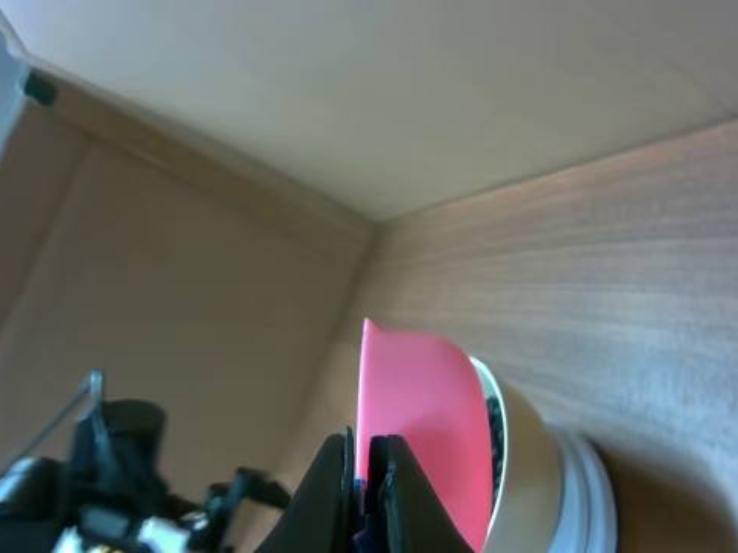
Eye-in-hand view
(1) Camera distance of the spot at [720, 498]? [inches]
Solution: 10.4 inches
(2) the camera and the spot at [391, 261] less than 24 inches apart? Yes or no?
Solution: No
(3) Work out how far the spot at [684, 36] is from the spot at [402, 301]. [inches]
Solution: 21.2 inches
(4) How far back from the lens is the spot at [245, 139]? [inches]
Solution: 36.7 inches
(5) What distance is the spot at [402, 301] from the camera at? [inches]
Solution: 31.3 inches
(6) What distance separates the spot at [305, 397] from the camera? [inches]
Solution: 41.6 inches
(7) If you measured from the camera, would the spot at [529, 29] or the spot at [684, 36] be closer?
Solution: The spot at [684, 36]
